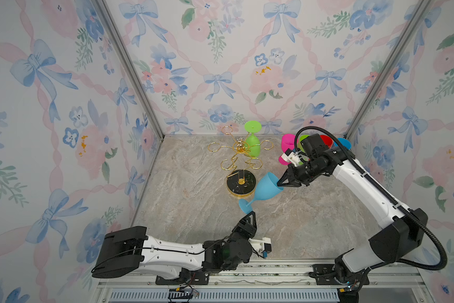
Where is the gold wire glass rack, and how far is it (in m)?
(241, 181), 0.999 m
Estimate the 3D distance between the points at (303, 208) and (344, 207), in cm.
19.8
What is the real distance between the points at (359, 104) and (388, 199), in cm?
80.3
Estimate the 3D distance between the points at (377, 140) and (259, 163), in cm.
61.9
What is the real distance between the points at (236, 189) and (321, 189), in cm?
43.6
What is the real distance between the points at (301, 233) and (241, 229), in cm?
34.2
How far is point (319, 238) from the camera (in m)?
0.848
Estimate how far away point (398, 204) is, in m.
0.449
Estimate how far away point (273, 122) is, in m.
1.205
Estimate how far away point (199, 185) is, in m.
1.013
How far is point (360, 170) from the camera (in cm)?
51.3
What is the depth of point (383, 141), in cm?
96.7
